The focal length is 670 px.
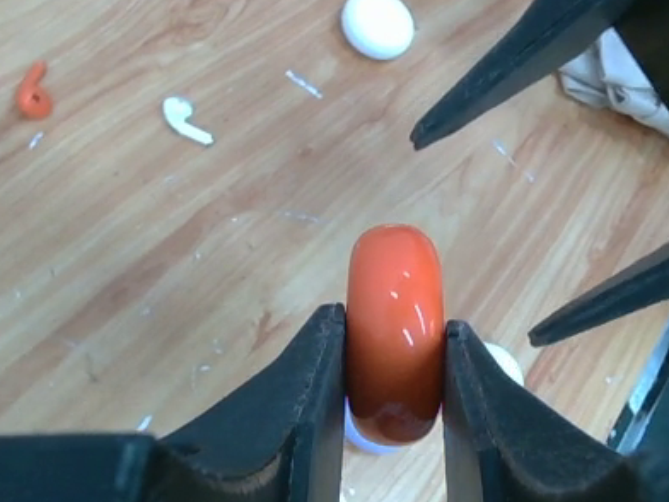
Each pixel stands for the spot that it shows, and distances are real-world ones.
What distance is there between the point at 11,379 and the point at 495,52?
0.842 ft

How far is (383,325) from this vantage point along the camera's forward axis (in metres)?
0.128

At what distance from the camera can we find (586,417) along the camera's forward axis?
0.411 m

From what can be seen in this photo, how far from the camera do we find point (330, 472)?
0.364ft

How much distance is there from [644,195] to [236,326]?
0.339 m

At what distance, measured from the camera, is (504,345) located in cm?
40.8

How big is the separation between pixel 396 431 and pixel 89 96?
29.8cm

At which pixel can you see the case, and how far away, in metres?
(393, 308), 0.129 metres

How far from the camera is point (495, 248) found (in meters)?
0.431

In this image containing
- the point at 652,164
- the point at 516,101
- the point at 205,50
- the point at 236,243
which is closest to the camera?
the point at 236,243

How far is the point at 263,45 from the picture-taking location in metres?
0.419

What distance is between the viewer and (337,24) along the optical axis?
445 mm

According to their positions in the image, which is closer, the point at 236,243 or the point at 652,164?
the point at 236,243

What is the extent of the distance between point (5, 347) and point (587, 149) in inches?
15.96

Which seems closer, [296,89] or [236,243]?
[236,243]

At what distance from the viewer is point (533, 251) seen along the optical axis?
0.441 m

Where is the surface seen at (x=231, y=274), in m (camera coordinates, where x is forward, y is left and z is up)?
(0.361, 0.054, -0.012)

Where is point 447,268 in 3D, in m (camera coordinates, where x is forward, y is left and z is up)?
(0.412, -0.071, -0.011)
